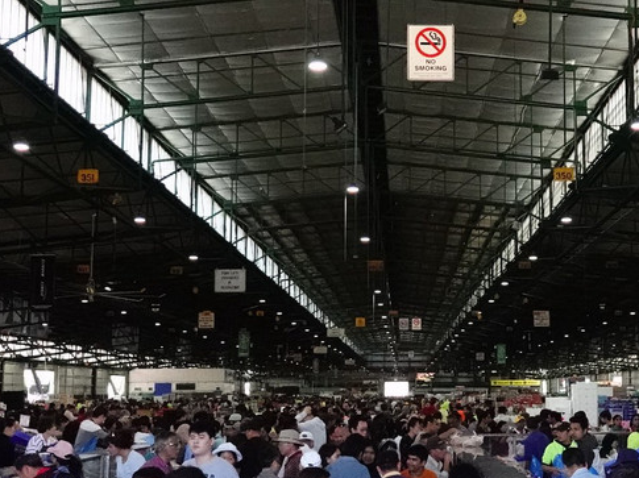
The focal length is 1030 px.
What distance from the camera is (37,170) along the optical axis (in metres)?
24.1

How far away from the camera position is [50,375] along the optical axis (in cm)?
8083

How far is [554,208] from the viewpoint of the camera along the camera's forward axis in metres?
26.3

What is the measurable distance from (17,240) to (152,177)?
1043cm

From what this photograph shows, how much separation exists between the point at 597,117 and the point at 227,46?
825cm

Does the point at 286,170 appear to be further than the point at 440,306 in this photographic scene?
No

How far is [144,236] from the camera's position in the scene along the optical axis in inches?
1233

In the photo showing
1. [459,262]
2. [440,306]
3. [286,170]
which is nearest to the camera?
[286,170]

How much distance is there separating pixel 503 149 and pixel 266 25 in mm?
10185

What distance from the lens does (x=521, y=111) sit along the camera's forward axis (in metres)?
23.8

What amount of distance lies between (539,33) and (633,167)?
4301mm

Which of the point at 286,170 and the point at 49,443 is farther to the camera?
the point at 286,170

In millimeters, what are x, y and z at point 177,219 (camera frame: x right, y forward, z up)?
(-3771, 28206, 520)

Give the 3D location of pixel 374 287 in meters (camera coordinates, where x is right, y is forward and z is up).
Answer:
(2.85, 52.24, -2.48)

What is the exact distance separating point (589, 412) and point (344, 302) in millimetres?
35130

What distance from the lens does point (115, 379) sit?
7753cm

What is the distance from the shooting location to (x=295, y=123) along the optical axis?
26633 millimetres

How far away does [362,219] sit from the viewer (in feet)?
117

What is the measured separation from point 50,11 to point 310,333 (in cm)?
4367

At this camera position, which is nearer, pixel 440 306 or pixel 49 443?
pixel 49 443

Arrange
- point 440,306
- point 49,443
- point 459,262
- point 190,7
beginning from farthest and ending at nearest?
point 440,306
point 459,262
point 190,7
point 49,443

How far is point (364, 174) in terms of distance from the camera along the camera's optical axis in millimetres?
28990

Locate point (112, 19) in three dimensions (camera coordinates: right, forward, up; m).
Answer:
(-3.88, 20.18, 4.17)
